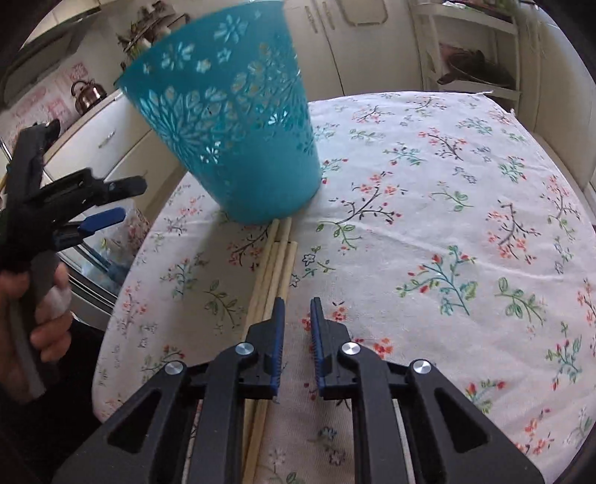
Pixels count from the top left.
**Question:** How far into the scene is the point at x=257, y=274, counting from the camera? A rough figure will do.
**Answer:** It's about 6 inches away.

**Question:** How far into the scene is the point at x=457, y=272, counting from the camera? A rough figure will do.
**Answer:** It's about 4 inches away.

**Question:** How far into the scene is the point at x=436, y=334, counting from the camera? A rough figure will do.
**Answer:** It's about 4 inches away.

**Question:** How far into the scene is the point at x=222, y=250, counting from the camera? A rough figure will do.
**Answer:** It's about 7 inches away.

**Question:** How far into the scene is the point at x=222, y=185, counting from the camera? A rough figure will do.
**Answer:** It's about 6 inches away.

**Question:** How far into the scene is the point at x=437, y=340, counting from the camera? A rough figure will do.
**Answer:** It's about 4 inches away.

